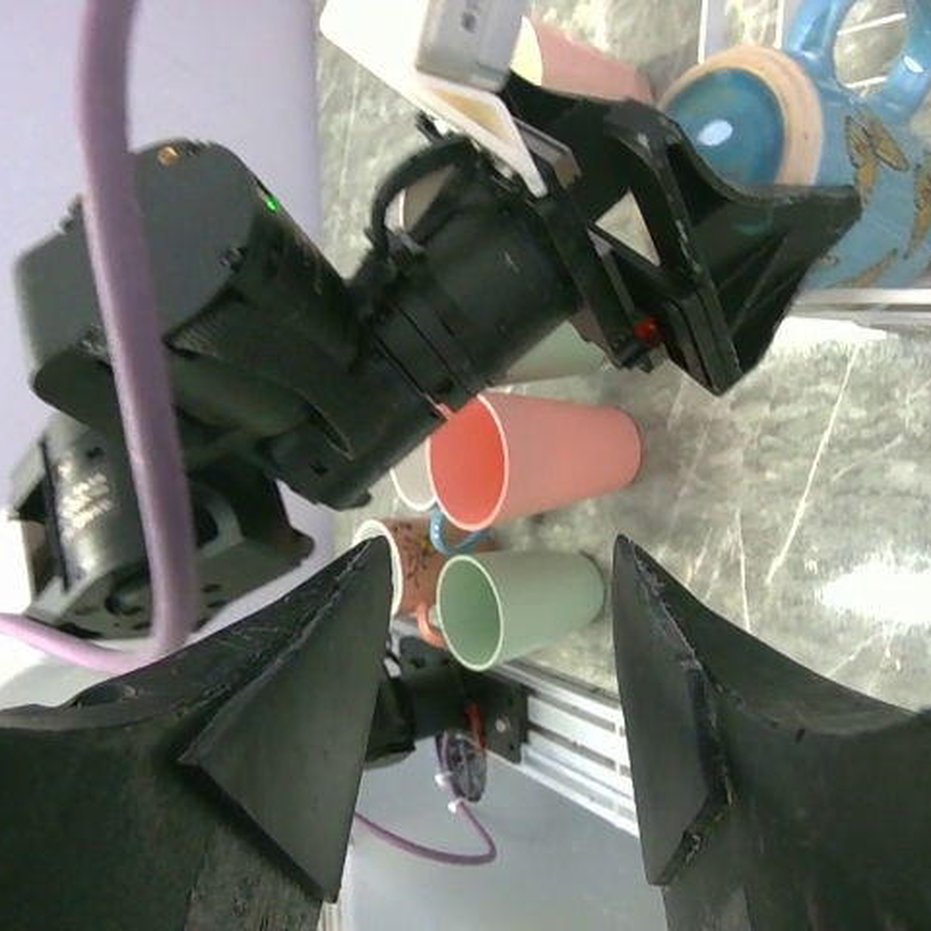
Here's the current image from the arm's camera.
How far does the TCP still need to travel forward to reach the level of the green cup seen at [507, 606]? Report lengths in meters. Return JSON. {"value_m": 0.162}
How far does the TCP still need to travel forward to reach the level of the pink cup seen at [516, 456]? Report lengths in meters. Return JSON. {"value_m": 0.203}
